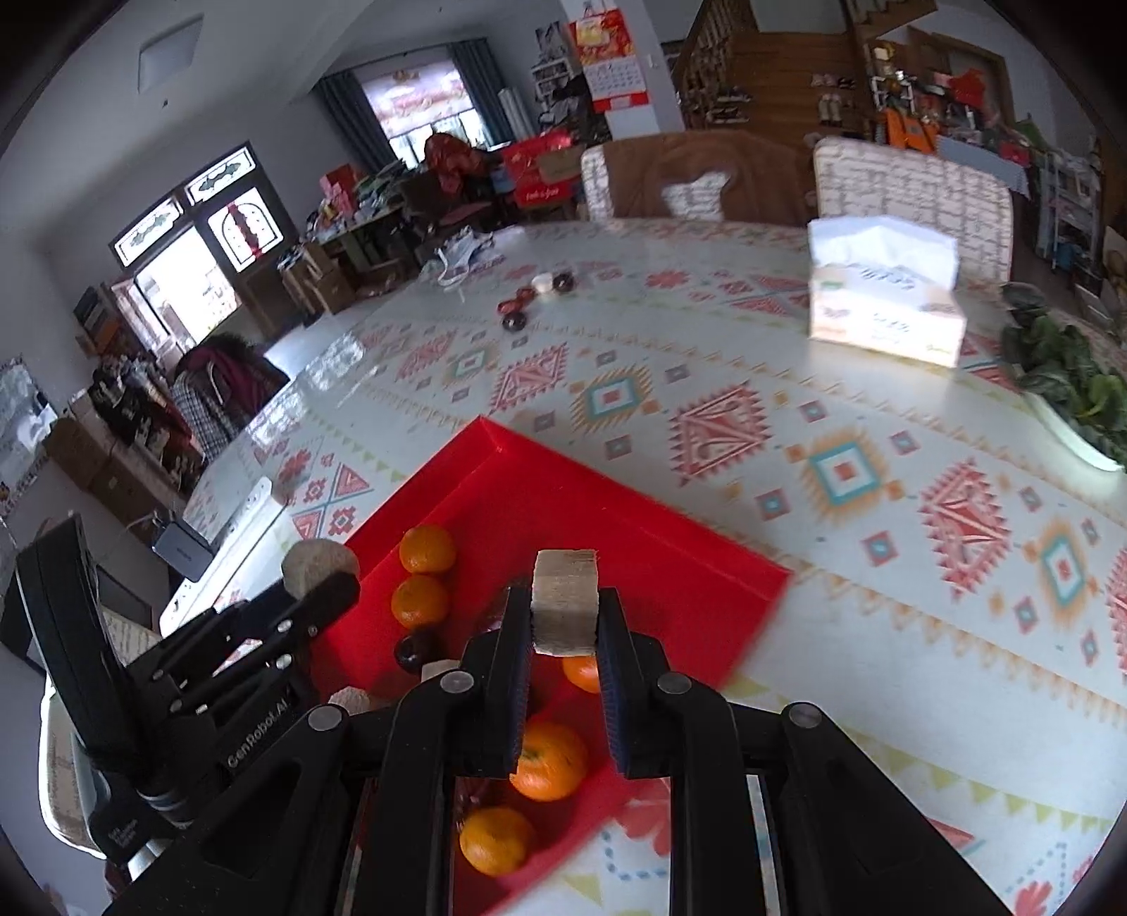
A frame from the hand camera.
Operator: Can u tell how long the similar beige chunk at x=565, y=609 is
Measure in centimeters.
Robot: 3.1 cm
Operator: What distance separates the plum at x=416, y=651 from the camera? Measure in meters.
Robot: 0.213 m
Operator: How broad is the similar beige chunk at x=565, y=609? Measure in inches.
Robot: 0.7 in
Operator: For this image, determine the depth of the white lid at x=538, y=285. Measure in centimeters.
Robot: 50.0 cm
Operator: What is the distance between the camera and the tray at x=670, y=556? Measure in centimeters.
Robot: 22.8 cm
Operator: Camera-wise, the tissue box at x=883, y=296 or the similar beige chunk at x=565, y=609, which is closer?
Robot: the similar beige chunk
